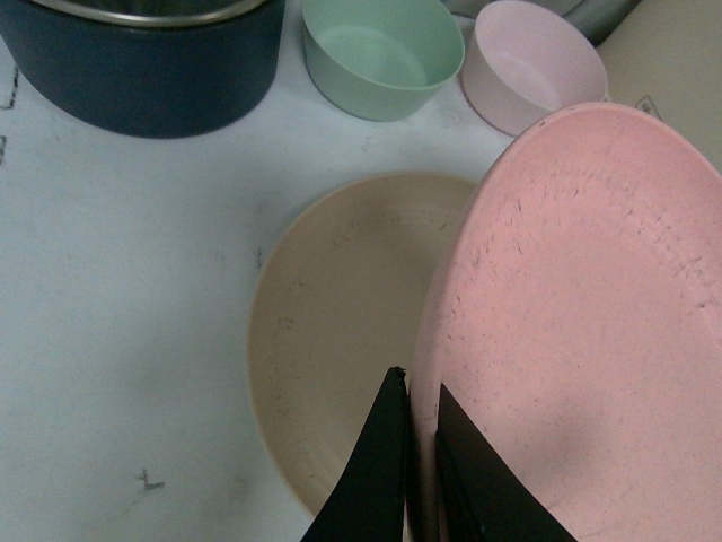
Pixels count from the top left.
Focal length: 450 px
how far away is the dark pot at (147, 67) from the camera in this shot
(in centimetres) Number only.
21.6
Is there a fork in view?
No, there is no fork in view.
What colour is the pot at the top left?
Dark navy blue
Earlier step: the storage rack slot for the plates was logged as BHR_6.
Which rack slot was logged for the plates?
The slot logged for the plates was BHR_6.
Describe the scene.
A gripper holds a pink plate by its rim above a pale, marked surface. Another plate, in beige, lies flat beneath it. A dark pot and two small cups or bowls, one green and one pale pink, stand along the far side.
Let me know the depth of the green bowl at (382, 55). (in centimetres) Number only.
35.2
